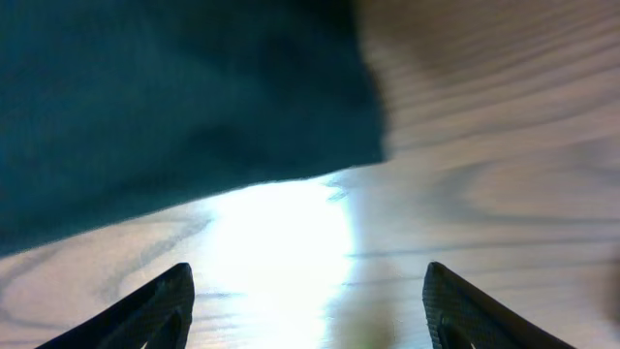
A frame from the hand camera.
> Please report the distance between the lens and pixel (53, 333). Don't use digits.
two hundred forty-seven millimetres
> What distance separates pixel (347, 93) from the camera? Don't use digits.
one hundred sixty-two millimetres
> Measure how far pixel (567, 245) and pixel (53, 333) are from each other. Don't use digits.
three hundred seventy-three millimetres
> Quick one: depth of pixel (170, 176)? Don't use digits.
one hundred eighty-seven millimetres
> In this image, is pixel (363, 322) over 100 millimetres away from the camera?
yes
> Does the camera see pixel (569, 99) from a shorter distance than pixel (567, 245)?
yes
